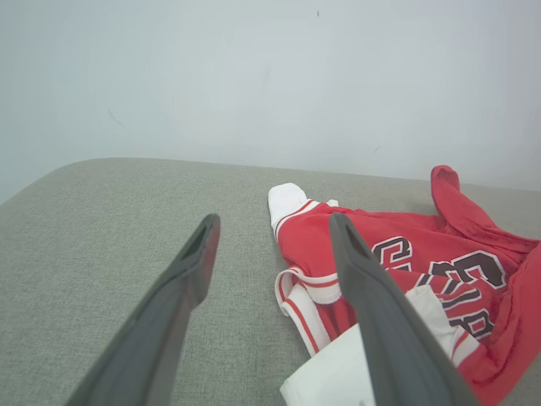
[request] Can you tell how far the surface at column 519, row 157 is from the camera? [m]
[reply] It's 0.632 m away.
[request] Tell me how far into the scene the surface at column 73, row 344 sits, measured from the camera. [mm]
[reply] 184 mm, roughly.
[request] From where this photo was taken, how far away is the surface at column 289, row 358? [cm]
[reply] It's roughly 18.9 cm from the lens.
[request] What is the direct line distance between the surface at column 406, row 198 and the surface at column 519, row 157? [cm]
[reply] ~48.0 cm
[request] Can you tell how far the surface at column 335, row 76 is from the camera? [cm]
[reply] It's roughly 53.3 cm from the lens.
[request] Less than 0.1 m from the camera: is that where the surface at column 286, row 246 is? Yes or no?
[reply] No.
